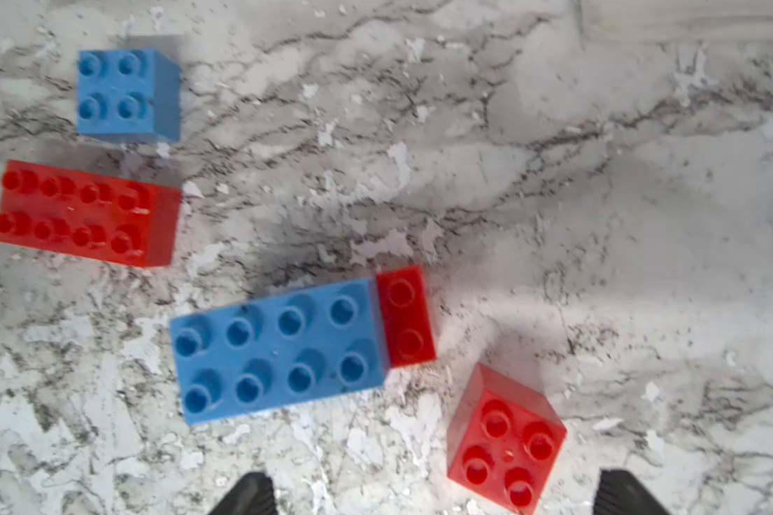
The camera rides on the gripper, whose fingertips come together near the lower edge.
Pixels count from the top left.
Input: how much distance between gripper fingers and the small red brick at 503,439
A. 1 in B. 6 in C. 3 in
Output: C
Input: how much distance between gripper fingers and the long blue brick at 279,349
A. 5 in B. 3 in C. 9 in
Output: B
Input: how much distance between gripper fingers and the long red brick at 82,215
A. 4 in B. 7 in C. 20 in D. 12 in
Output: B
